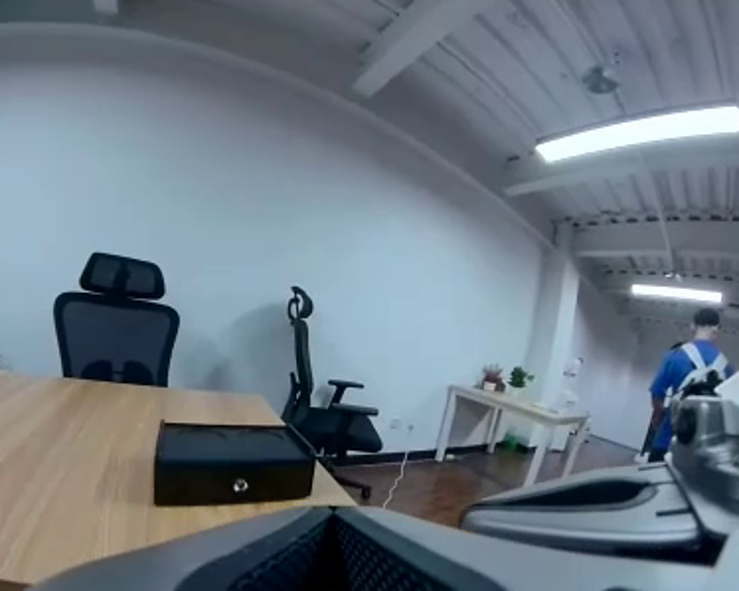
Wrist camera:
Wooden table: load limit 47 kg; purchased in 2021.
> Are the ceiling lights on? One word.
Yes
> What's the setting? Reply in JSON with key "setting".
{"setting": "office-like room"}
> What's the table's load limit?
47 kg
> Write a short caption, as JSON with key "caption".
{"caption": "A robot's view of an office with a wooden table, chairs and a person in the background"}
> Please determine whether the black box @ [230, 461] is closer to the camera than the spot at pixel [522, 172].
yes
